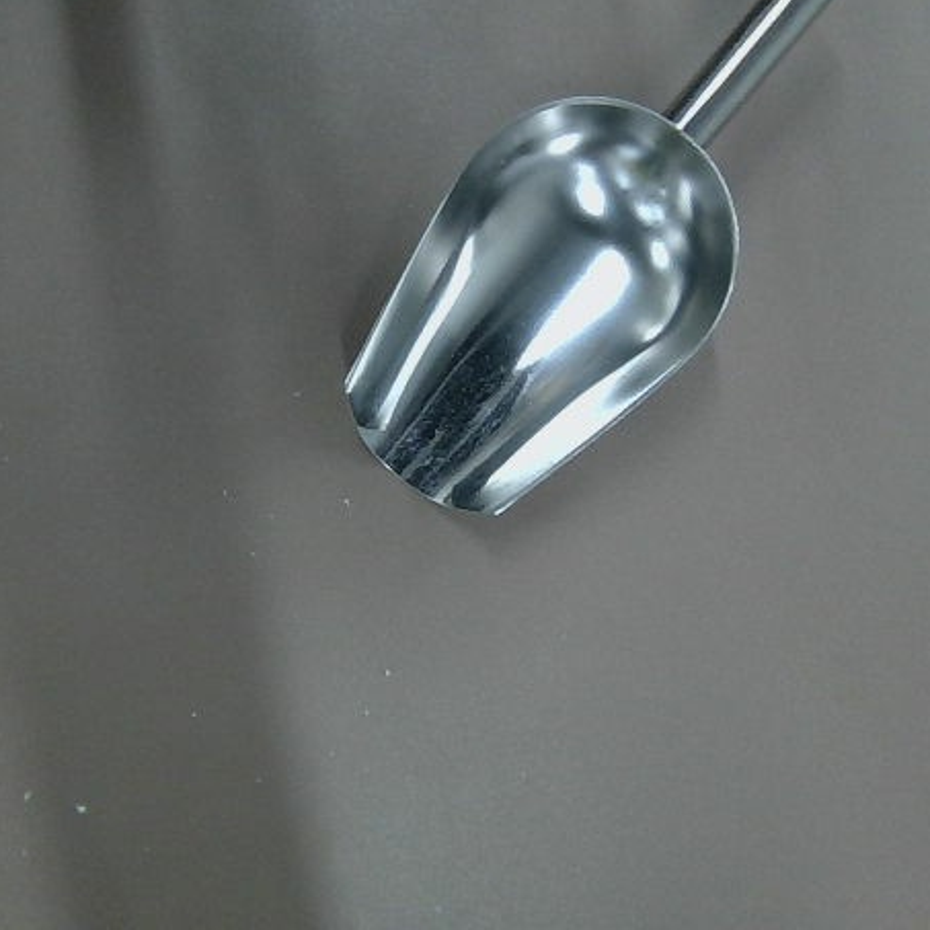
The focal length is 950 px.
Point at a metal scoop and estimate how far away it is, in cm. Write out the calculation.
Position in the image: (545, 356)
Opposite edges: (512, 128), (734, 280)
Span in pixels = sqrt((734 - 512)^2 + (280 - 128)^2) = 269 px
Physical span: about 9.0 cm
Depth = focal length * physical span / span in pixels = 950 * 9.0 / 269 = 31.8 cm
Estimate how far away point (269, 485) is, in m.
0.34
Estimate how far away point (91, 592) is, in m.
0.34
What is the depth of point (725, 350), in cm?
35.0
